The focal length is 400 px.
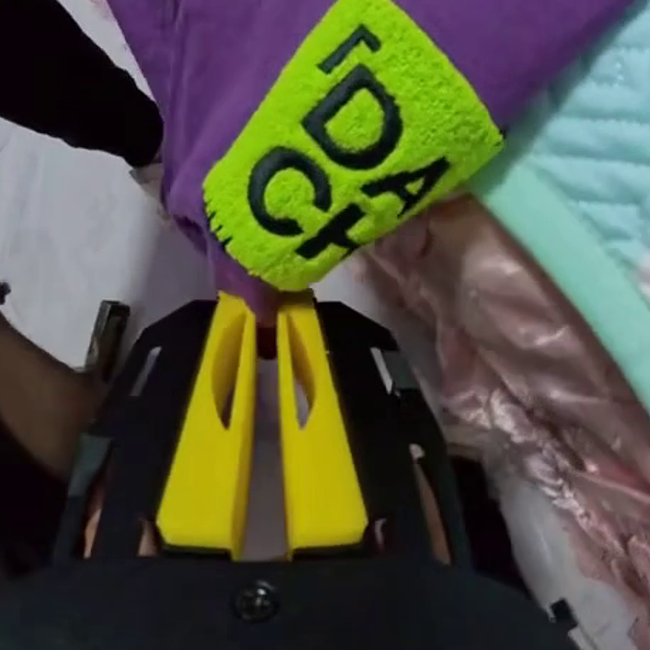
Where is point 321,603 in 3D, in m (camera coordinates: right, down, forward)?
(0.001, 0.038, 0.047)

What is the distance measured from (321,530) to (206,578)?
2.2 centimetres

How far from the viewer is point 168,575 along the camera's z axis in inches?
1.86

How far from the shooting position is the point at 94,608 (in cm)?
4.1

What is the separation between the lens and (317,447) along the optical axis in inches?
2.96

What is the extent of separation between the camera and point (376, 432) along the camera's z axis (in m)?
0.08

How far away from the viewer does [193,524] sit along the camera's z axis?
60 mm

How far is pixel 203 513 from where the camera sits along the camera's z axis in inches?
2.43

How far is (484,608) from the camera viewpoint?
0.05m

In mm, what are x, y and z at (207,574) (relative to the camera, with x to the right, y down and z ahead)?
(-15, 35, 48)

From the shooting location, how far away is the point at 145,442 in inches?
2.77

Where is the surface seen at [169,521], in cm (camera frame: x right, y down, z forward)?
(-2.5, 3.4, 5.9)

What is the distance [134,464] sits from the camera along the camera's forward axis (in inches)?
2.59

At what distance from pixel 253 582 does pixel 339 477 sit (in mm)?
26

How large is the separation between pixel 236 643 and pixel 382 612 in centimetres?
2.0
